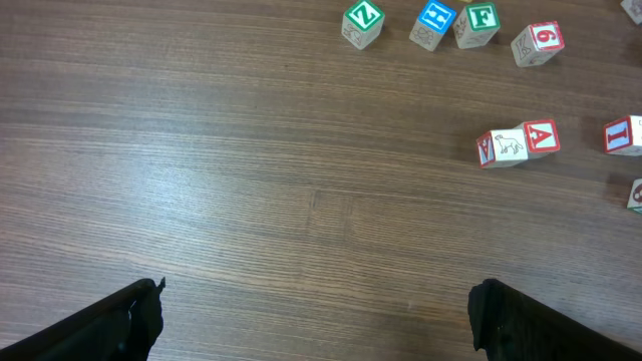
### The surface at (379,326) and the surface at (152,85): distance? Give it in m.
0.324 meters

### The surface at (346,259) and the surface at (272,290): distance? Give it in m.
0.073 meters

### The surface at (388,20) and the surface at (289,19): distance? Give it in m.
0.107 meters

